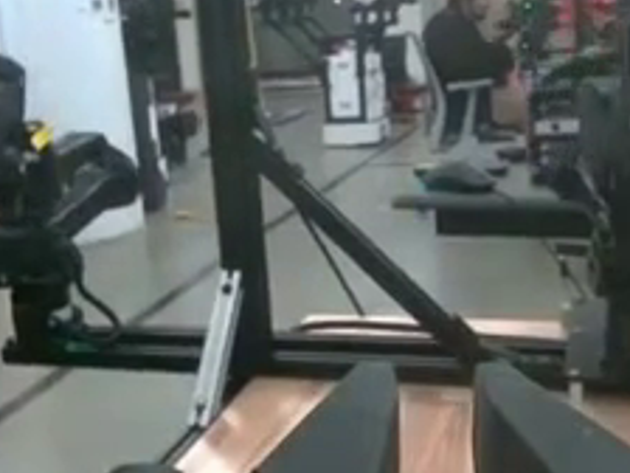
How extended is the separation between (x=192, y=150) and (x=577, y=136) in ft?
19.723

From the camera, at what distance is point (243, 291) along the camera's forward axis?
87.6cm

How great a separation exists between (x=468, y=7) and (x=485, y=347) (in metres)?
4.339

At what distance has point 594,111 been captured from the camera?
0.625 metres

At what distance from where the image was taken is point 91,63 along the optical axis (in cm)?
485.1

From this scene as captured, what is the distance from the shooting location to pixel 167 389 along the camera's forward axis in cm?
307.1

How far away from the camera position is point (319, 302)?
1122mm

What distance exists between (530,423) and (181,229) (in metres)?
5.259

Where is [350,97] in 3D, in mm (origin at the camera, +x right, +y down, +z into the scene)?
(219, -840, 5512)

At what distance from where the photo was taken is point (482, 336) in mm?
928

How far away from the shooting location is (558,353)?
0.869 metres

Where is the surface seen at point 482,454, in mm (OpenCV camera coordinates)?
(18, 24, 99)

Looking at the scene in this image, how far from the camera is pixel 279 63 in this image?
563.1 cm

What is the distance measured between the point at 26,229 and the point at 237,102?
0.270 meters

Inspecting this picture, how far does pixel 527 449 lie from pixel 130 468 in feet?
2.234

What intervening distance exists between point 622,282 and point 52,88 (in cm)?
443.9

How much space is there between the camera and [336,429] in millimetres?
85

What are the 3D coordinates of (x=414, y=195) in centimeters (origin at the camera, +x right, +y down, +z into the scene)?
(15.2, -6.1, 136.9)
